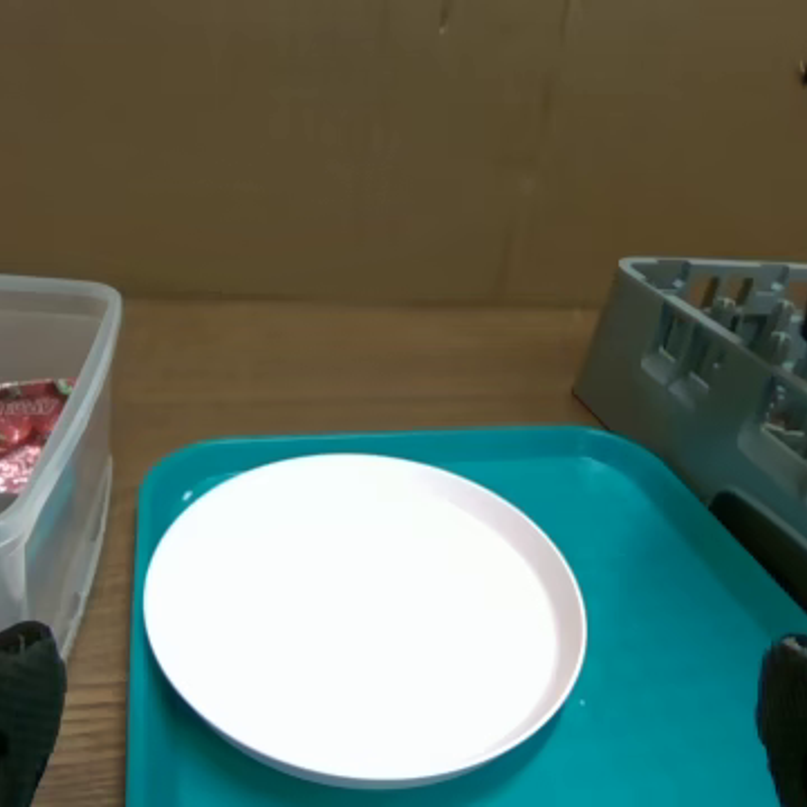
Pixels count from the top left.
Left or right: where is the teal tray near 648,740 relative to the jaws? right
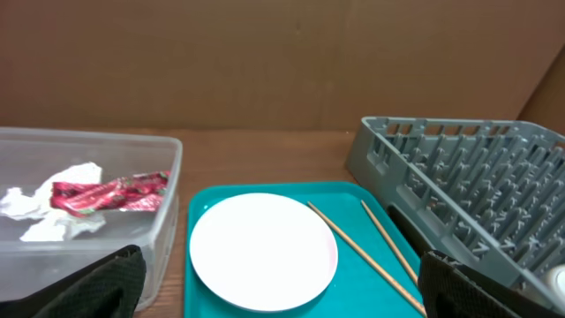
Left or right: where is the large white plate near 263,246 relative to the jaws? left
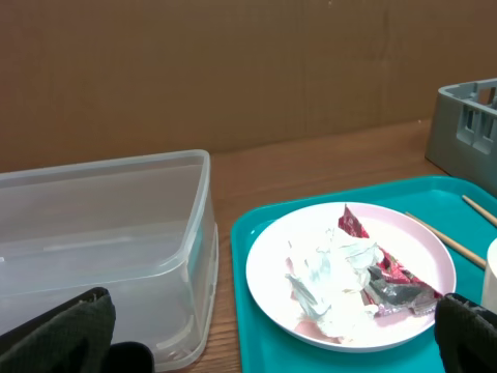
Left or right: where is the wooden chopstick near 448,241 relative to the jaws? right
